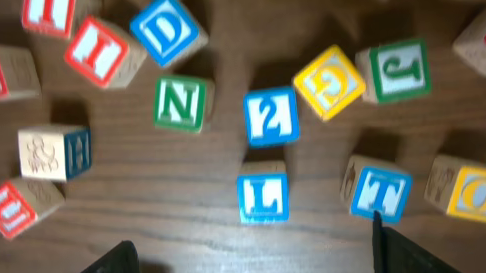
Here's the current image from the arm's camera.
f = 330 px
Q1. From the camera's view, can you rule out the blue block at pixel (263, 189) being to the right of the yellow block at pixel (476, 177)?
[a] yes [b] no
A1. a

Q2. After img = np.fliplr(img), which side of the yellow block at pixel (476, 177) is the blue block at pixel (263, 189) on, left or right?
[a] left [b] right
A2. b

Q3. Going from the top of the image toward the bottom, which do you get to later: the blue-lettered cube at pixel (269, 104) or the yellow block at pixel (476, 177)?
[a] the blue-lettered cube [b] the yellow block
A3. b

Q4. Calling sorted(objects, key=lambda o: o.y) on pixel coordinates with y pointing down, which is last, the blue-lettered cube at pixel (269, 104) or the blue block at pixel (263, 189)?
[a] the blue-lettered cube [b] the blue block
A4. b

